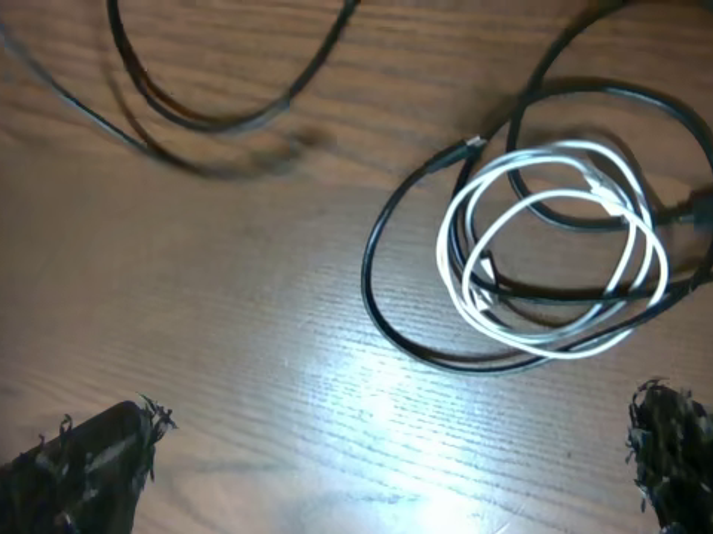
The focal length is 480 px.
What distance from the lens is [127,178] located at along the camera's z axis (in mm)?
304

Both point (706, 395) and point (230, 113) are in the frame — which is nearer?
point (706, 395)

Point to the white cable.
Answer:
(556,248)

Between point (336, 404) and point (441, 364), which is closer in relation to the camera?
point (441, 364)

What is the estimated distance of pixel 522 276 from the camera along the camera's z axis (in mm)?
245

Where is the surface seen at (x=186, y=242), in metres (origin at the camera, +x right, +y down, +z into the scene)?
(-0.104, -0.015, 0.300)

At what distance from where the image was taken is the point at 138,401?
33.5 centimetres

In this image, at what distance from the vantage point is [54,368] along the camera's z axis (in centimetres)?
35.2

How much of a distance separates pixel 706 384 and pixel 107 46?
1.237 feet

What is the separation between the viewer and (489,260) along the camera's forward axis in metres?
0.247

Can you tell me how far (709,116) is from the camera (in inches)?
8.16

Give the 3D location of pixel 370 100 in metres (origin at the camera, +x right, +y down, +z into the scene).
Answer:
(0.008, -0.087, 0.251)

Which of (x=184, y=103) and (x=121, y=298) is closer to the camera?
(x=184, y=103)

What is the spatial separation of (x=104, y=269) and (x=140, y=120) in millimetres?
100

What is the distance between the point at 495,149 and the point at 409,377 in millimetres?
133

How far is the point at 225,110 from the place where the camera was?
276 mm

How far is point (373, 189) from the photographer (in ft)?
0.850

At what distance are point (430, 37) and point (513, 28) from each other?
0.131ft
